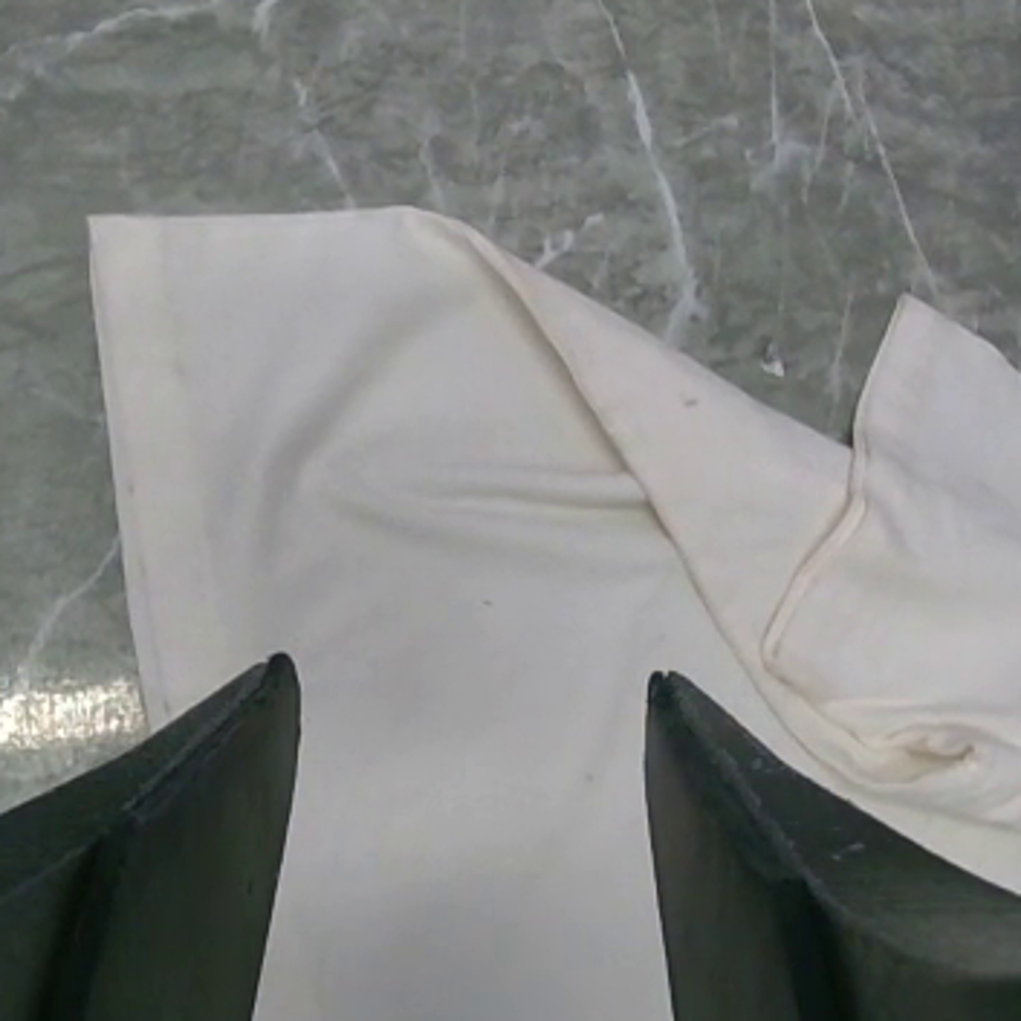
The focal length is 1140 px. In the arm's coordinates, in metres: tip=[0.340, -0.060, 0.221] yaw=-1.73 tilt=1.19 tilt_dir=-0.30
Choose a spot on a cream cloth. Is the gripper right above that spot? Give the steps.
Cream cloth: pixel (412, 467)
Spot straight below the gripper: (281, 799)
Gap right in the image ≈ 0.035 m
Gap up in the image ≈ 0.109 m
Image right, in the arm's axes = (cos(yaw), sin(yaw)) = (cos(-1.73), sin(-1.73)) = (-0.159, -0.987)
Image up, in the arm's axes = (-sin(yaw), cos(yaw)) = (0.987, -0.159)
Move = gap right × image right + gap up × image up = 0.035 × (-0.159, -0.987) + 0.109 × (0.987, -0.159) = (0.102, -0.052) m
Target = tip + move = (0.340, -0.060) + (0.102, -0.052) = (0.442, -0.112) m
Distance to move = √(0.102² + (-0.052)²) = 0.114 m
Lined up (within 0.02 m)? 0.114 ≥ 0.02, so no
